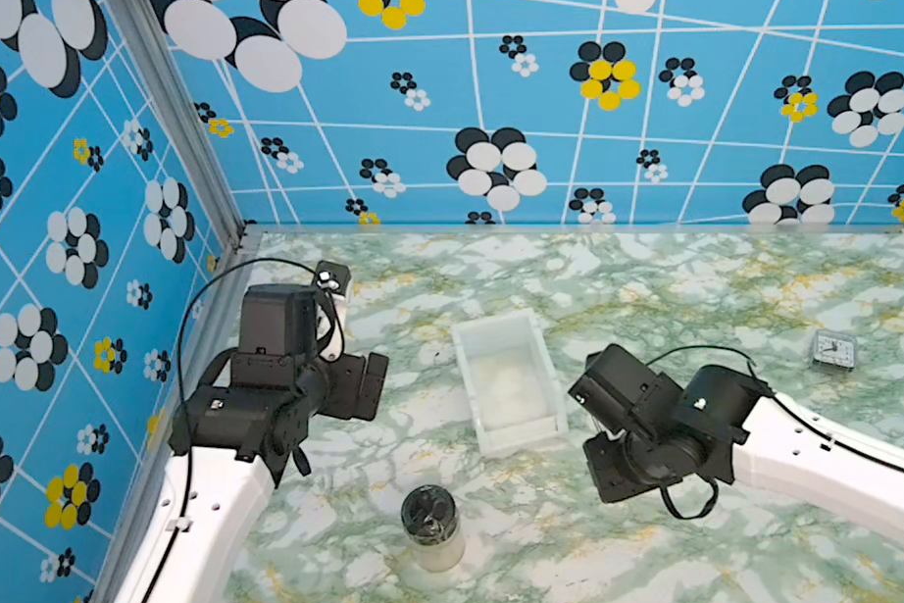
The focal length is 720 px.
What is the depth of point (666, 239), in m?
1.215
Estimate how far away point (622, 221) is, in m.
1.272
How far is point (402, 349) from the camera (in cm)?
107.4
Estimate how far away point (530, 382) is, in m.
1.034
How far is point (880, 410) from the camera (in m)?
1.004
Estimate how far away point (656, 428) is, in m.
0.601
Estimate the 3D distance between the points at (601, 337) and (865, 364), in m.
0.383
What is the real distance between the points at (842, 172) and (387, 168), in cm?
74.1
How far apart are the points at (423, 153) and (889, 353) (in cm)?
77.6
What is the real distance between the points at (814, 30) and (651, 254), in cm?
40.7
